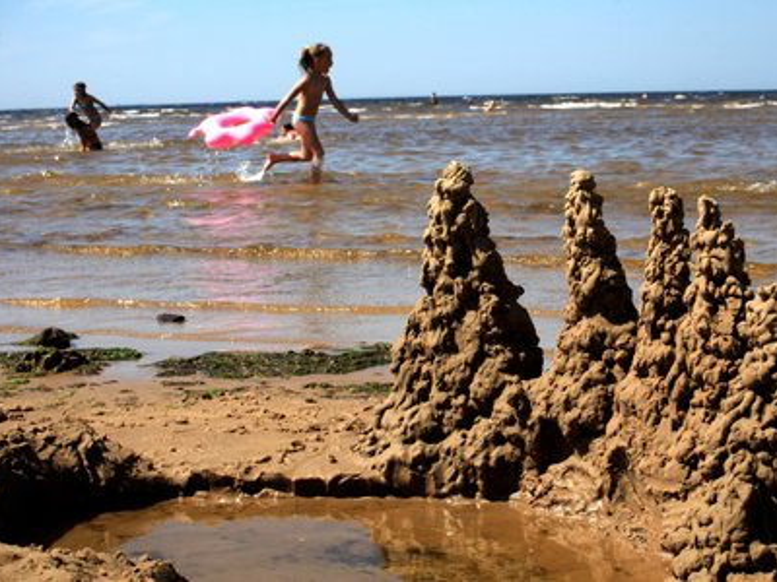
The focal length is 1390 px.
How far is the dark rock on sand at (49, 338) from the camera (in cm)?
772.7
